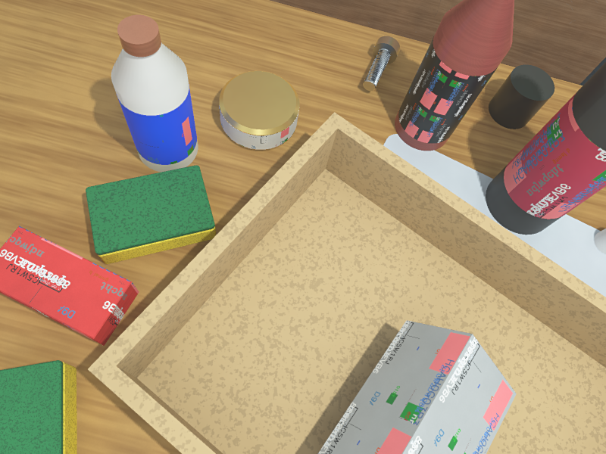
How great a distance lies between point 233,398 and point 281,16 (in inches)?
18.06

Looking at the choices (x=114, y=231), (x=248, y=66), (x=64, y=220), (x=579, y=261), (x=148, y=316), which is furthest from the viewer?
(x=248, y=66)

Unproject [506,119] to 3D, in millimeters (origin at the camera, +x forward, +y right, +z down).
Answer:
(551, 239, -126)

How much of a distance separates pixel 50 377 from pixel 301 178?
0.866ft

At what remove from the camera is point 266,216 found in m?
0.418

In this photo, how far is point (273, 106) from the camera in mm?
490

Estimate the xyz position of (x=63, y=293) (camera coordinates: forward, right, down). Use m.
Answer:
(0.388, -0.199, 0.056)

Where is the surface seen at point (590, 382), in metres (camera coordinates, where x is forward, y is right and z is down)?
(0.439, 0.270, 0.146)

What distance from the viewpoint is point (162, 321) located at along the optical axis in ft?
1.165

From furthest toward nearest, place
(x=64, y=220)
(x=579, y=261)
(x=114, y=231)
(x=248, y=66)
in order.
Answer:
(x=248, y=66), (x=579, y=261), (x=64, y=220), (x=114, y=231)

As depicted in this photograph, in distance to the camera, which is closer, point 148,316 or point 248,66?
point 148,316

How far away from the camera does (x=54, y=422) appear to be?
34.3 cm

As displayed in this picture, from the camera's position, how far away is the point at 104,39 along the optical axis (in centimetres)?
54.5

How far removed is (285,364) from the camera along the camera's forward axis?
413 millimetres

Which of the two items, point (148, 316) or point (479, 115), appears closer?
point (148, 316)

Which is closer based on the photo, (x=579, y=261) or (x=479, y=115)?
(x=579, y=261)

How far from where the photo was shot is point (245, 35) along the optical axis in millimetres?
573

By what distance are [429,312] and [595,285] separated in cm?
18.7

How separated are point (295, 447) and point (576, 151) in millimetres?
336

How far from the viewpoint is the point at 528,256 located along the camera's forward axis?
40.4cm

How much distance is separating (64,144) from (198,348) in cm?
25.6

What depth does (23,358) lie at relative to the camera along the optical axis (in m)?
0.394

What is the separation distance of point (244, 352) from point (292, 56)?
356mm
